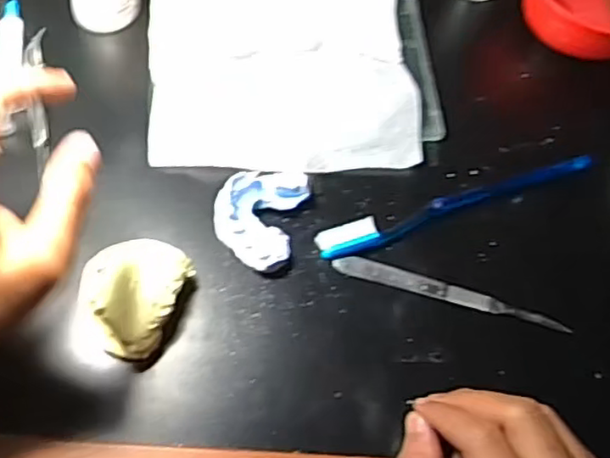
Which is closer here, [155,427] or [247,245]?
[155,427]

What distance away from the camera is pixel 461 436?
13.02 inches

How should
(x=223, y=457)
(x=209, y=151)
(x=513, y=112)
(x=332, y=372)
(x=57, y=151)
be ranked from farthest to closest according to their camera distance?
(x=513, y=112) → (x=209, y=151) → (x=332, y=372) → (x=223, y=457) → (x=57, y=151)

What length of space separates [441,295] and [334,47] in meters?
0.191

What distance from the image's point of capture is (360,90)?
17.93 inches

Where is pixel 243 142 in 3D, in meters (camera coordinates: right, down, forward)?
(-0.044, -0.060, 0.440)

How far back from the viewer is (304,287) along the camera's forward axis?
402 mm

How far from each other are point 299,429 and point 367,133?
0.666 ft

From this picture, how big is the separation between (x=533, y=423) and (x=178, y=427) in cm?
18.2

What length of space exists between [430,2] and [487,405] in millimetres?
452

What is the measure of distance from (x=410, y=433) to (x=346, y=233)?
124mm

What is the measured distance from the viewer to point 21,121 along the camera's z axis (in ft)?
1.374

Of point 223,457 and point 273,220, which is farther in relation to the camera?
point 273,220

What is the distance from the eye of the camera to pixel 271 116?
0.447m

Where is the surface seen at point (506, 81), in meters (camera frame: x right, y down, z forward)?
(0.152, -0.115, 0.540)

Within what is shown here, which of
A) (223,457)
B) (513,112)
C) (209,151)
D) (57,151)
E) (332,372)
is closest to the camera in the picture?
(57,151)

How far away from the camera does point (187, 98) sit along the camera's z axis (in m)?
0.441

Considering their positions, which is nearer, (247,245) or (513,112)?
(247,245)

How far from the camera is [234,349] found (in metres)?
0.379

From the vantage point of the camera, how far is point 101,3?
1.504 feet

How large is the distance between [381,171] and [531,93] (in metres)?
0.155

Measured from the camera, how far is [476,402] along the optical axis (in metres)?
0.350

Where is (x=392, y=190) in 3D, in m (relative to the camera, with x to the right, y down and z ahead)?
(0.055, -0.026, 0.444)
